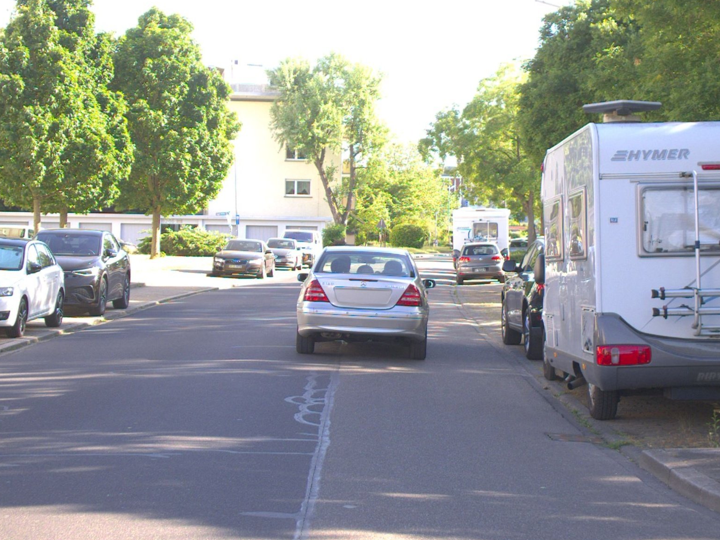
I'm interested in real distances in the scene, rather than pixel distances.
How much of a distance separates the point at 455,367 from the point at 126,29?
182 feet

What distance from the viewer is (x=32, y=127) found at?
167 feet

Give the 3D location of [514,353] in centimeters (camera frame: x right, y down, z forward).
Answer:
(215, 115, 2224)

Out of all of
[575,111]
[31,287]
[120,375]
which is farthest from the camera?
[575,111]

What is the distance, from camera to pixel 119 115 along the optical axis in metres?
63.3

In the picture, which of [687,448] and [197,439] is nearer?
[197,439]

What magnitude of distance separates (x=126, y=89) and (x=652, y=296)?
54.0m

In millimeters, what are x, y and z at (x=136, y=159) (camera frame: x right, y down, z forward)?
(-8933, -4351, 63506)

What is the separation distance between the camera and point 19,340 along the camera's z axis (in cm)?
2249

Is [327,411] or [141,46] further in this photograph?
[141,46]

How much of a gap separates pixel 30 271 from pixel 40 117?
2820 centimetres

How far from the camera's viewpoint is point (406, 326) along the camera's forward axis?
63.2 ft

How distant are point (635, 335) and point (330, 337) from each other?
7.26 meters

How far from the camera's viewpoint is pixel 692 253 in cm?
1340

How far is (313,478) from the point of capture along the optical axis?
10197 mm

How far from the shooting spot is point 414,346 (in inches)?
783

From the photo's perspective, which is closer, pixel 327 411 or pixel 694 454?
pixel 694 454

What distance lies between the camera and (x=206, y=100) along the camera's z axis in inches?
2848

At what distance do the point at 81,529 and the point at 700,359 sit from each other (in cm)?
671

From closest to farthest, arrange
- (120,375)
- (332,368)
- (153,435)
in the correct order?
(153,435) → (120,375) → (332,368)

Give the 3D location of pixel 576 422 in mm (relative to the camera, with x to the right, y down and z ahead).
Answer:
(1964, 1373, 14453)

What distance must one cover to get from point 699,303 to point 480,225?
1984 inches

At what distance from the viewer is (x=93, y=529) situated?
319 inches
